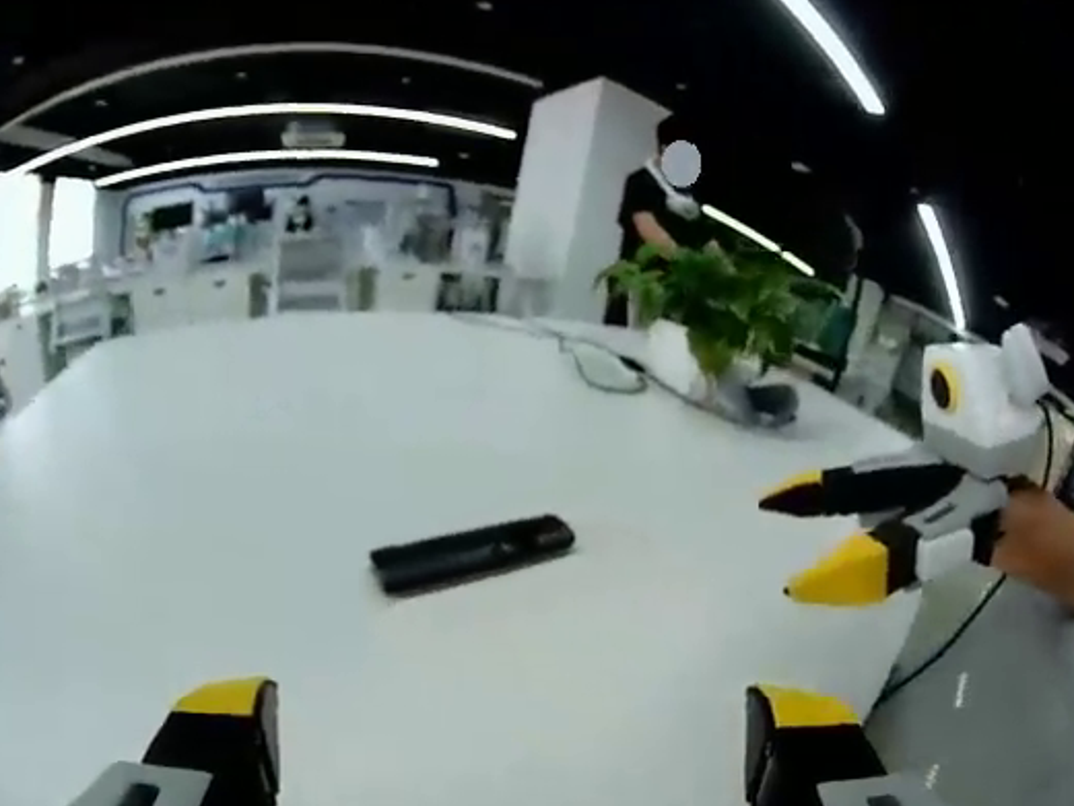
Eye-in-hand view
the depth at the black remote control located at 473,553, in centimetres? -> ~29.2 centimetres.
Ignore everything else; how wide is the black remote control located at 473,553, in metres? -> ~0.035 metres.
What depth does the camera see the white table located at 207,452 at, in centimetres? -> ~36.0 centimetres.
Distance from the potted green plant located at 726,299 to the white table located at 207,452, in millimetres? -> ~751 millimetres.
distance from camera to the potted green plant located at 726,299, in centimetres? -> ~62.1 centimetres.
